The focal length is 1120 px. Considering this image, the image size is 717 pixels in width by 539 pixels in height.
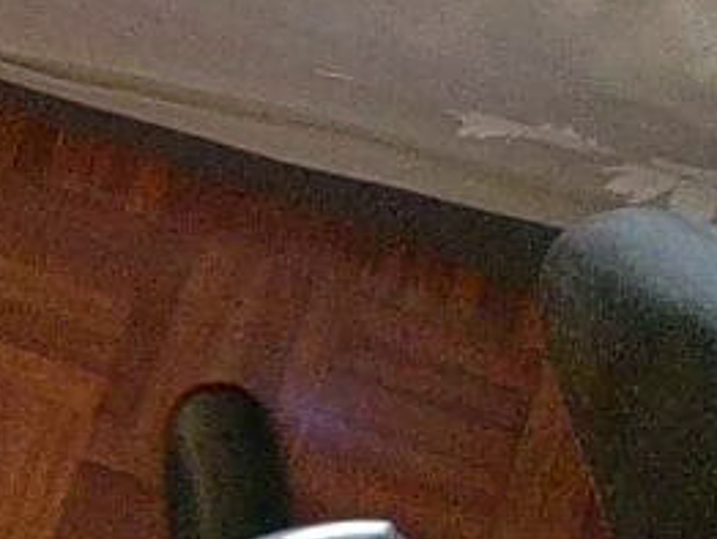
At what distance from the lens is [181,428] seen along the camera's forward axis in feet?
2.122

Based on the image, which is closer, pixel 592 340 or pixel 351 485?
pixel 592 340

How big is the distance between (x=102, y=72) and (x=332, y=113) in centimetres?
8.5

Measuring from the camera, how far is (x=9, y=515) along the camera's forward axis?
65.8 cm

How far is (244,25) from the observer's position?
324 millimetres

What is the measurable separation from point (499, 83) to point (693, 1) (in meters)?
0.059

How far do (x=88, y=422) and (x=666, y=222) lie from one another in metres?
0.598

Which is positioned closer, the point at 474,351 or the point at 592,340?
the point at 592,340

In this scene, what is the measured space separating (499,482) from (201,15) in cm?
44.5

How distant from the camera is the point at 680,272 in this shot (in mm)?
90

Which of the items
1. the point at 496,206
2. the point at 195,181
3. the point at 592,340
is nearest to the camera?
the point at 592,340

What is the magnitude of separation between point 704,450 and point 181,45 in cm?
28.7

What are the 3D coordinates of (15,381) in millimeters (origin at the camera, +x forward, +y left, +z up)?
(654, 208, -70)

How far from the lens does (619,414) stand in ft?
0.318

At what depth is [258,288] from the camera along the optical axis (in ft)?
2.189

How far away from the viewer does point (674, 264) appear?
9.2 centimetres

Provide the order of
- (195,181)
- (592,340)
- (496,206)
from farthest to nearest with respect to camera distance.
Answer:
(195,181)
(496,206)
(592,340)

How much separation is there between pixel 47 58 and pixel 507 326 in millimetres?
381

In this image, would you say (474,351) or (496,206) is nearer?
(496,206)

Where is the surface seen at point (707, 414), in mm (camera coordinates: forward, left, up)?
(82, -24, -10)

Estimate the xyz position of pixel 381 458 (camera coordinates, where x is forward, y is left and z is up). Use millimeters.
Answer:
(686, -12, -114)

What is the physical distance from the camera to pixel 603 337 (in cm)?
9.9

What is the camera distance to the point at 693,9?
291 mm
